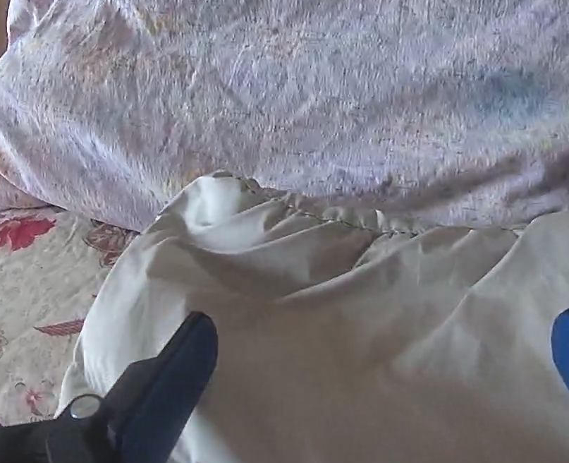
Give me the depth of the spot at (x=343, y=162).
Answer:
27.7 centimetres.
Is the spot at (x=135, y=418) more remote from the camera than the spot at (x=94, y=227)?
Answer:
No.
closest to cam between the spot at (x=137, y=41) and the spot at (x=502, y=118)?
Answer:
The spot at (x=502, y=118).
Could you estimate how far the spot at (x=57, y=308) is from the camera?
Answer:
27.7 centimetres.
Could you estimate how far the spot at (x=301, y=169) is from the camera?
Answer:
28.3 centimetres.
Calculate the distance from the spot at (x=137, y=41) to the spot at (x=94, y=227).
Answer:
15.7 centimetres.
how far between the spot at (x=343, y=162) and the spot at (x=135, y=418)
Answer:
22.6 centimetres.
